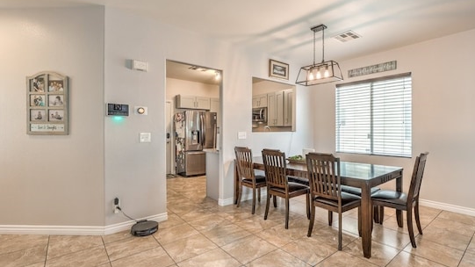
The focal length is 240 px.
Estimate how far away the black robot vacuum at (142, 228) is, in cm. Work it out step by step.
Endpoints: (130, 229), (158, 227)
True size ≈ 33.1 cm
Size in pixels = √((158 - 130)² + (229 - 227)²) = 28 px
Depth = focal length · true size / size in pixels = 240 · 33.1 / 28 = 283.7 cm
